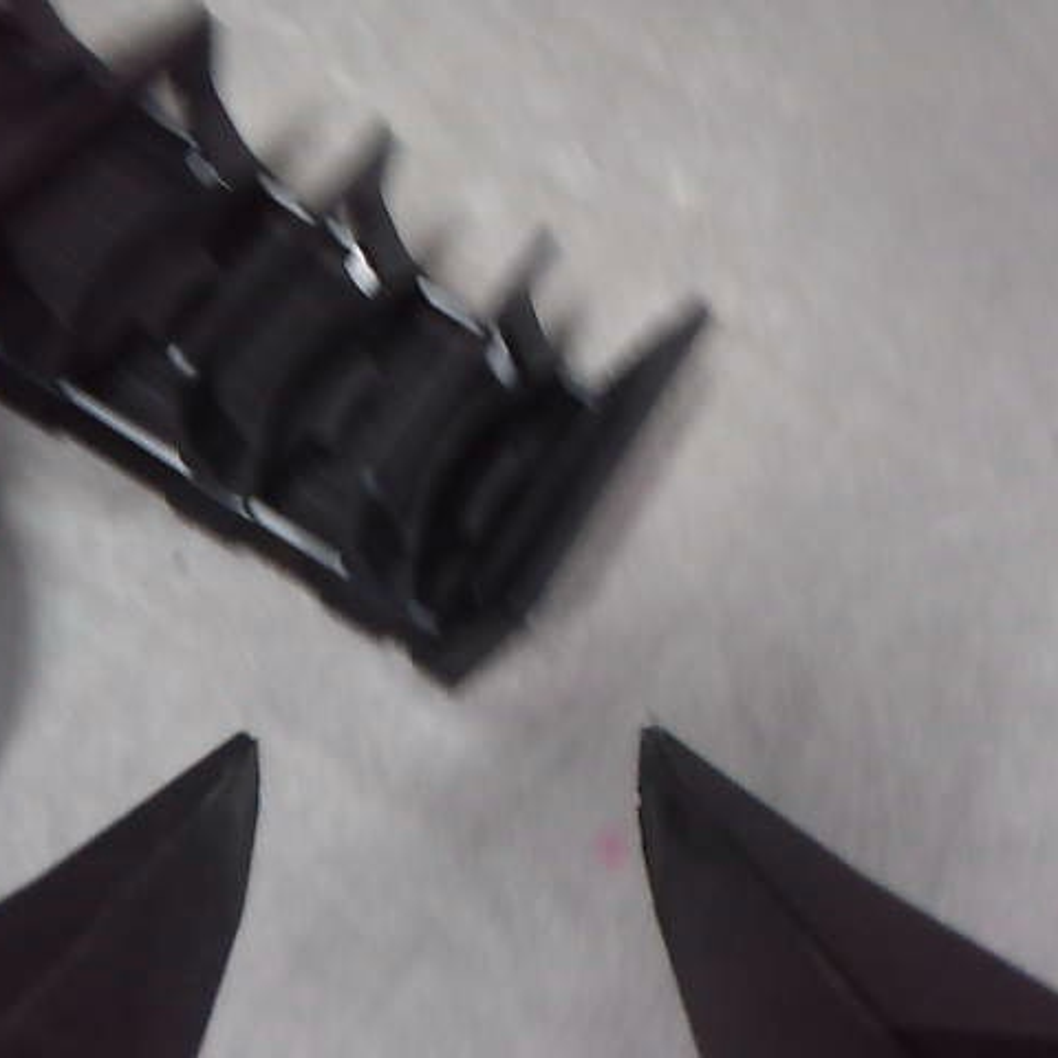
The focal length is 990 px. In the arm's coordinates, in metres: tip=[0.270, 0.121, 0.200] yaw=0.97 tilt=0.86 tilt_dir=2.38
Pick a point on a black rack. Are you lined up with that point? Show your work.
Black rack: pixel (278, 397)
Where the gripper would land if lowered vertically: (330, 915)
Error right in the image ≈ -0.027 m
Error up in the image ≈ 0.140 m
Image right, in the arm's axes = (cos(yaw), sin(yaw)) = (cos(0.97), sin(0.97)) = (0.565, 0.825)
Image up, in the arm's axes = (-sin(yaw), cos(yaw)) = (-0.825, 0.565)
Move = error right × image right + error up × image up = -0.027 × (0.565, 0.825) + 0.140 × (-0.825, 0.565) = (-0.131, 0.057) m
New position = tip + move = (0.270, 0.121) + (-0.131, 0.057) = (0.139, 0.178) m
Distance to move = √((-0.131)² + 0.057²) = 0.143 m
Lined up (within 0.02 m)? 0.143 ≥ 0.02, so no
